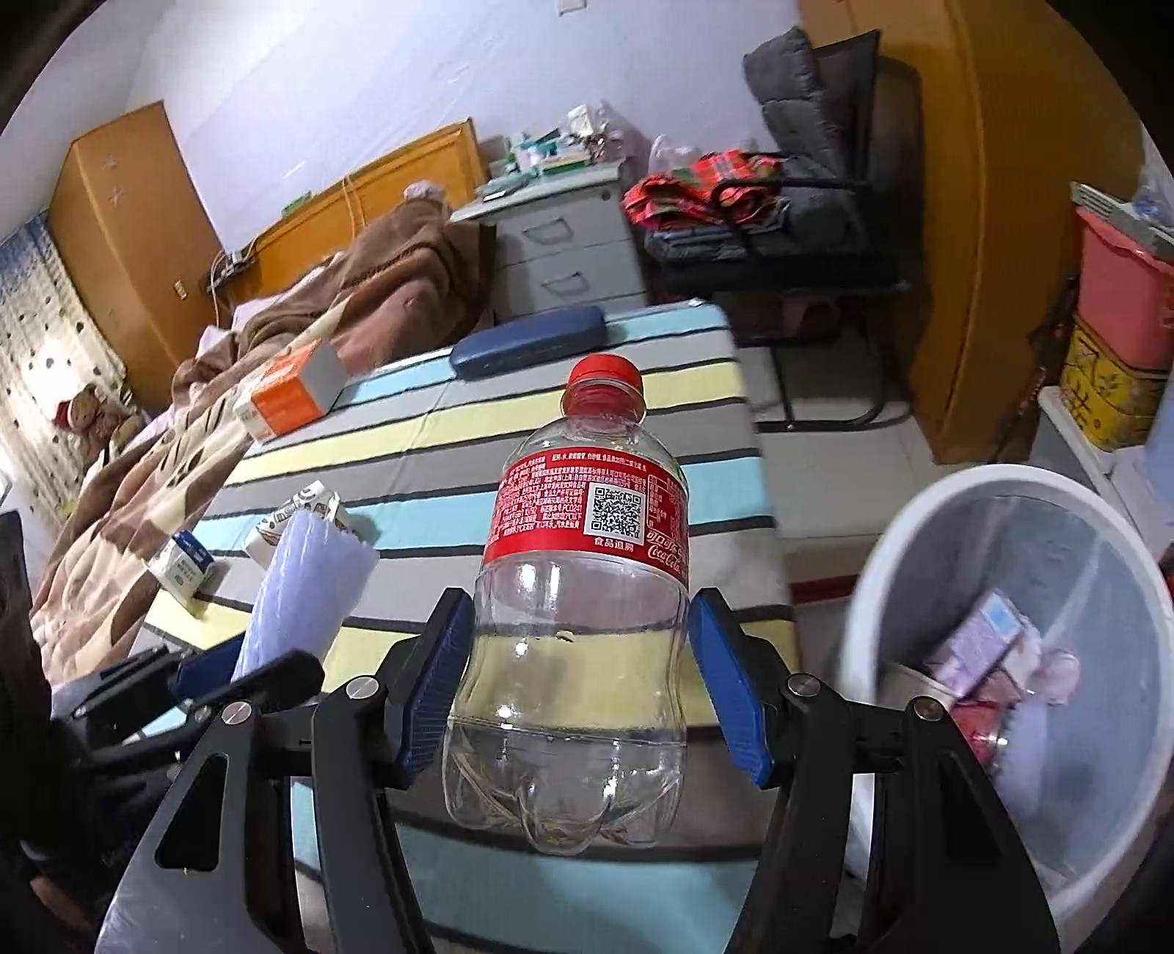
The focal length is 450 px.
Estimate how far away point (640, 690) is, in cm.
8.9
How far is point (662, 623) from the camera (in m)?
0.098
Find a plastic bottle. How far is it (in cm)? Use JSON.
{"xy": [579, 646], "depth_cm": 9.2}
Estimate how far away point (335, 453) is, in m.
0.387
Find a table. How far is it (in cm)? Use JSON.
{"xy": [724, 443], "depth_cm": 25.9}
